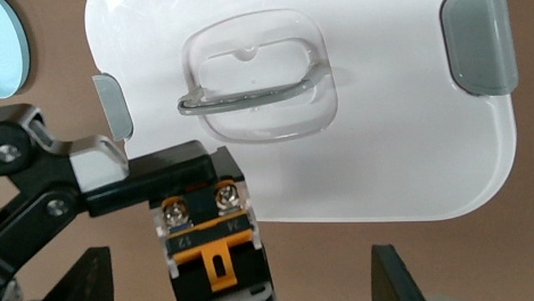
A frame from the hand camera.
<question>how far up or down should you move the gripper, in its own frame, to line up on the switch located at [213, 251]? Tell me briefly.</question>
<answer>You'd move 3 cm down.</answer>
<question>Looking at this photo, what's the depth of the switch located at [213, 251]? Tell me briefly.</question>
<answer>23 cm, roughly.</answer>
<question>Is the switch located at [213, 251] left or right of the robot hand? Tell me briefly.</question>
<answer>Left, I think.</answer>
